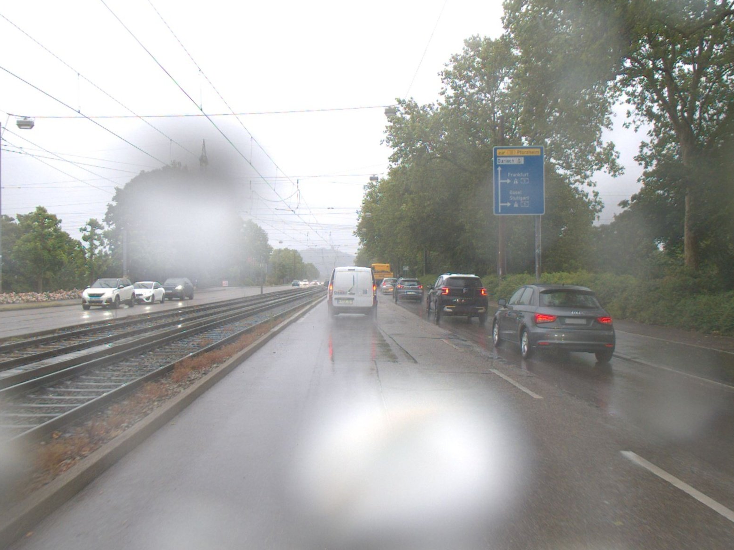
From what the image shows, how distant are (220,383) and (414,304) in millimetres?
34359

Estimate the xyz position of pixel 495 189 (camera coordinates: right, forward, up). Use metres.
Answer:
(6.65, 39.37, 4.24)

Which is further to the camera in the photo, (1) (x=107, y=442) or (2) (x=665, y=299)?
(2) (x=665, y=299)

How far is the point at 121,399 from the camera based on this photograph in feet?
32.7

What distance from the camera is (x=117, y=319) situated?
2765 centimetres

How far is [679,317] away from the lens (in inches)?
869

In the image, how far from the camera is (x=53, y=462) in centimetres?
624

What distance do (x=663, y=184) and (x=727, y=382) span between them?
13792 millimetres

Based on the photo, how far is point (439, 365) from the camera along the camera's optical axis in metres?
13.1

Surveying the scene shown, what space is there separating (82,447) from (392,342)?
1123 cm

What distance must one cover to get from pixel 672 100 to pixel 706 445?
73.2 ft

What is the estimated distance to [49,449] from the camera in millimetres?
6485

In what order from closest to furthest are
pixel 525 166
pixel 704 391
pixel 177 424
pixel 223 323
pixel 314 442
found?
pixel 314 442 < pixel 177 424 < pixel 704 391 < pixel 223 323 < pixel 525 166

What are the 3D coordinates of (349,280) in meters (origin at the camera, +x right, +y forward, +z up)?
(-0.59, 25.46, -0.19)

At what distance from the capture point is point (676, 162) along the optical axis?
27.3 meters

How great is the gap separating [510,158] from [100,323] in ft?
73.7

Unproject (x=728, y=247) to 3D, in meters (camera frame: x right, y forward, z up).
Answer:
(12.95, 27.27, 0.94)

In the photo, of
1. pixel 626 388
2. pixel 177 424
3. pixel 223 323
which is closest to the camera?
pixel 177 424

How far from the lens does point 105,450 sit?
602 centimetres

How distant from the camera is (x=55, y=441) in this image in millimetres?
7657

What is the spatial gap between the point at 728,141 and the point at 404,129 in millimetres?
23619

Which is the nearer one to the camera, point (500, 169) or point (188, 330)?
point (188, 330)

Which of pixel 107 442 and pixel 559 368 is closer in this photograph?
pixel 107 442
